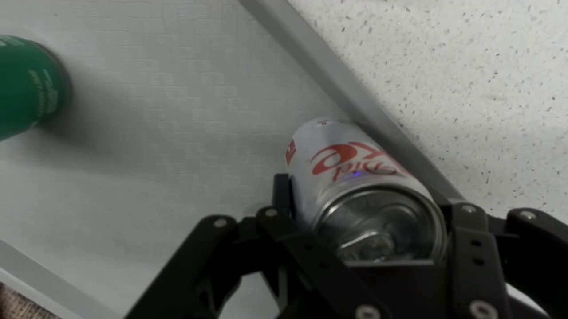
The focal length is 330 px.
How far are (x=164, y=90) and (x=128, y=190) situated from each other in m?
0.081

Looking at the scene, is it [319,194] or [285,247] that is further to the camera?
[319,194]

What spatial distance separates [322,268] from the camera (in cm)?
8.8

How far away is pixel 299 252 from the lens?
0.309 ft

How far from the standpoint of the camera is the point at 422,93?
214 mm

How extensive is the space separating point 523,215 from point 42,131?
0.275m

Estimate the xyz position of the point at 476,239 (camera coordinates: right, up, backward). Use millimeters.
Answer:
(59, -24, -100)

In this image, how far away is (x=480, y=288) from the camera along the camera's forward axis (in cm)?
7.8

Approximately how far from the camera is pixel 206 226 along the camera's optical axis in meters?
0.115

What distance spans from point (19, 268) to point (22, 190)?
2.53 inches

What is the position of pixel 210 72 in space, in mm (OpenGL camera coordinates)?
(-48, 56, -207)

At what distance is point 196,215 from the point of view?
24.6 centimetres

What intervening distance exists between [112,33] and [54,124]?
0.076 metres

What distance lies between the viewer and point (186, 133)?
0.222m

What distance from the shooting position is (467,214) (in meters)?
0.122

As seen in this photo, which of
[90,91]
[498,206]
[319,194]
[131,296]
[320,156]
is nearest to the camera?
[319,194]

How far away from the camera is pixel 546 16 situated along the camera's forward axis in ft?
0.641

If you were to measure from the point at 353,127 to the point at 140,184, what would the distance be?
0.516 feet

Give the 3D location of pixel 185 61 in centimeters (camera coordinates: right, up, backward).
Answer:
(-6.3, 6.2, -20.5)

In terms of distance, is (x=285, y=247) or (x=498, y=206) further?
(x=498, y=206)

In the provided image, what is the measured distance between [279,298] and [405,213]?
53mm

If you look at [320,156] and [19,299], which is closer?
[320,156]

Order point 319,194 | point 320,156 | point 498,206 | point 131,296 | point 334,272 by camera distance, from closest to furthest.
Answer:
point 334,272, point 319,194, point 320,156, point 498,206, point 131,296
